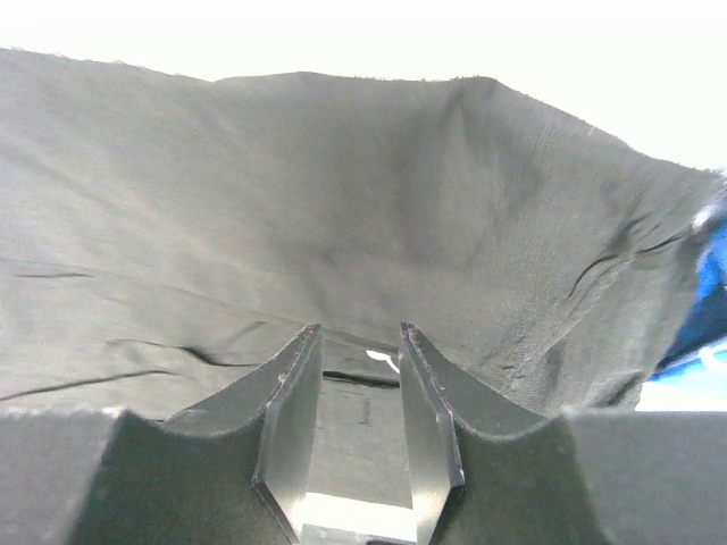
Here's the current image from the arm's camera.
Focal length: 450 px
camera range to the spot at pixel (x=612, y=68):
13.1 cm
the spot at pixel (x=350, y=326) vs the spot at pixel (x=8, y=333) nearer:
The spot at pixel (x=350, y=326)
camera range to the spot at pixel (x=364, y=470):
26.5 cm
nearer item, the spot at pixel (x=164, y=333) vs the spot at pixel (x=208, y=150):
The spot at pixel (x=208, y=150)
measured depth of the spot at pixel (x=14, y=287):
21.0 cm
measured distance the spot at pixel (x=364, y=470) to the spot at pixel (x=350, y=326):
11.5 cm
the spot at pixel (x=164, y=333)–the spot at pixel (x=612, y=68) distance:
20.9 cm
